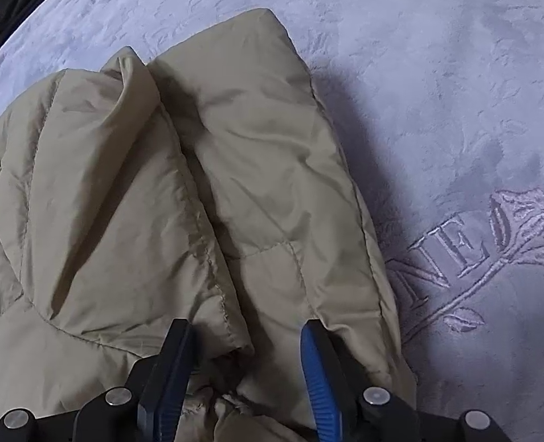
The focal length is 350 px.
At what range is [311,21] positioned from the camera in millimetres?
227

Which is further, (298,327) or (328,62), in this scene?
(328,62)

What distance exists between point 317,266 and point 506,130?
0.143 metres

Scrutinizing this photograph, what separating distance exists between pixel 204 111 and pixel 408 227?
11.4cm

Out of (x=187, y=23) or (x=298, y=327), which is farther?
(x=187, y=23)

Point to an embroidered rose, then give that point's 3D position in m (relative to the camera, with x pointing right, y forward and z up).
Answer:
(523,229), at (0.129, 0.147, -0.002)

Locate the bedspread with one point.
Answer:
(539,53)

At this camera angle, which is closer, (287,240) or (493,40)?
(287,240)

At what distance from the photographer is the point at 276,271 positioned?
0.424 ft

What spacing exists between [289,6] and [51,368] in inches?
11.00

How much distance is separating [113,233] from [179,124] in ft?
0.210

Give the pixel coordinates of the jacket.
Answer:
[118,219]

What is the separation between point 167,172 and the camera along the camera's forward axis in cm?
13.4

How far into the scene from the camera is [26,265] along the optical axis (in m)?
0.124

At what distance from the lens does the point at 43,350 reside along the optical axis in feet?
0.374

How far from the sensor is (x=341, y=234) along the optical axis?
11.9 cm

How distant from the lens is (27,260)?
125 millimetres

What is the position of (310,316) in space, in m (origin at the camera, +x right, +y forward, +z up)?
(0.014, 0.119, -0.033)

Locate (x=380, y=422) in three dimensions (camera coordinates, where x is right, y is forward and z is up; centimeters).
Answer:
(2.5, 6.6, -4.4)

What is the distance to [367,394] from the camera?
0.075 meters
